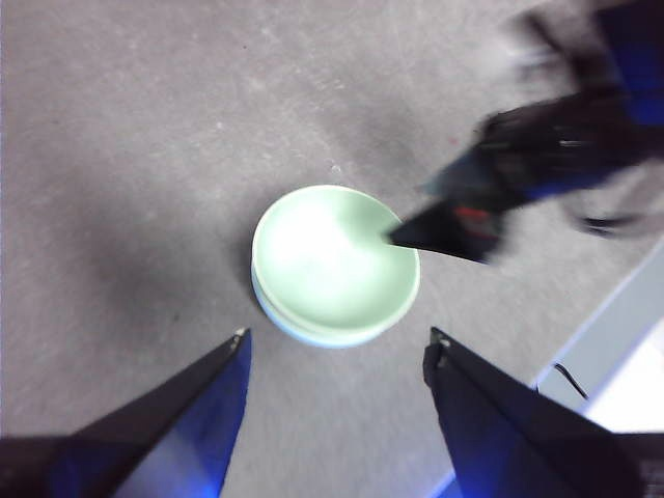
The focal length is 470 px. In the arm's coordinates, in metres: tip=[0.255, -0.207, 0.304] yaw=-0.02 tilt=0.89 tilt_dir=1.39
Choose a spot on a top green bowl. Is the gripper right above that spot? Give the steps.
Top green bowl: pixel (328, 272)
Going straight down, the gripper lands at: (274, 459)
Error right in the image ≈ 0.038 m
Error up in the image ≈ 0.158 m
Image right, in the arm's axes = (cos(yaw), sin(yaw)) = (cos(-0.02), sin(-0.02)) = (1.000, -0.020)
Image up, in the arm's axes = (-sin(yaw), cos(yaw)) = (0.020, 1.000)
Move = error right · image right + error up · image up = 0.038 · (1.000, -0.020) + 0.158 · (0.020, 1.000) = (0.041, 0.157) m
New position = tip + move = (0.255, -0.207) + (0.041, 0.157) = (0.296, -0.050) m
Length of the move = √(0.041² + 0.157²) = 0.162 m
Lined up (within 0.02 m)? 0.162 ≥ 0.02, so no
